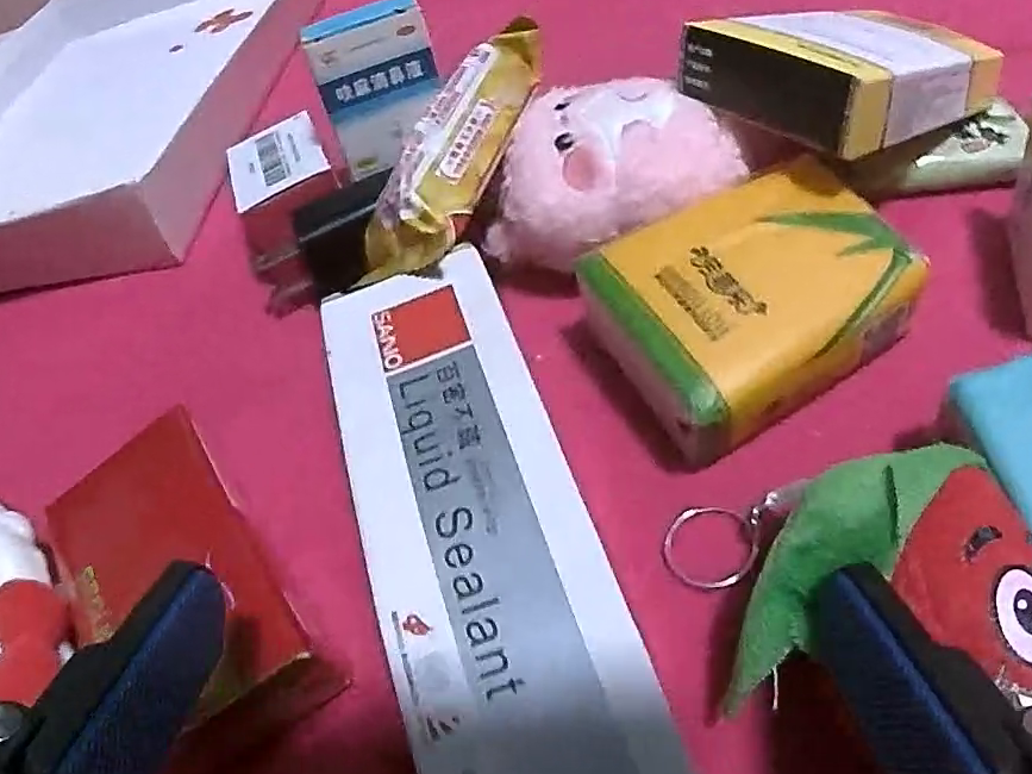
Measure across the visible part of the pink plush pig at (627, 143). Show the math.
Real span: about 6.2 cm
Edge pixels: (496, 212), (703, 105)
Apparent span = sqrt((703 - 496)^2 + (212 - 105)^2) = 233 px
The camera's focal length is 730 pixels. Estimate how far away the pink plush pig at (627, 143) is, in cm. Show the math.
Depth = focal length * real span / apparent span = 730 * 6.2 / 233 = 19.4 cm
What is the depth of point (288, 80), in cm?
32.8
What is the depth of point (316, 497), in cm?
17.5
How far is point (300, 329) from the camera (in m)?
0.214
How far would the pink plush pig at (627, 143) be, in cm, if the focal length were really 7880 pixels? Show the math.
Depth = focal length * real span / apparent span = 7880 * 6.2 / 233 = 209.7 cm
